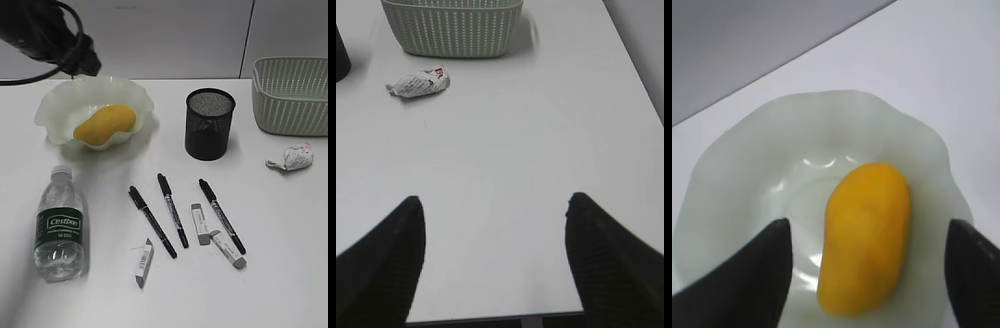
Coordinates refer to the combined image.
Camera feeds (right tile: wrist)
The Euclidean distance from the plate at column 742, row 158 to the mango at column 866, row 233 measures 4.8 in.
Along the camera's viewing axis, the mango at column 866, row 233 is 9.3 in out.
The mango at column 866, row 233 is approximately 2.4 in in width.
The picture puts the plate at column 742, row 158 at a depth of 11.1 in.
The longest measurement of the mango at column 866, row 233 is around 4.3 in.
